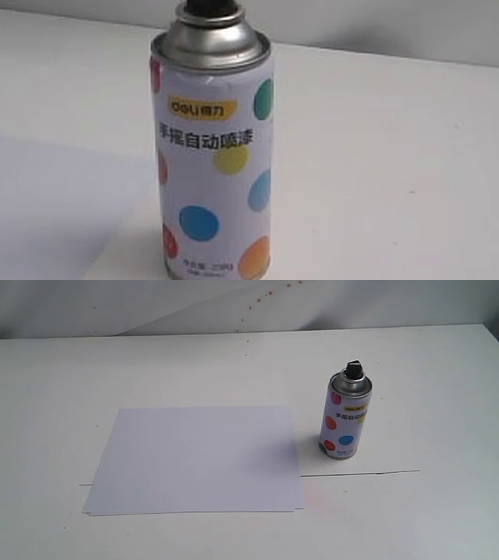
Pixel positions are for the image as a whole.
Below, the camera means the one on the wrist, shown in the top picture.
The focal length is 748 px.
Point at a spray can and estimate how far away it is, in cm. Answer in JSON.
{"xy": [213, 154], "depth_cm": 36.3}
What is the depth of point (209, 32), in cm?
34.2
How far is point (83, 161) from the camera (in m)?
0.524
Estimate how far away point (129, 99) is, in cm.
60.9
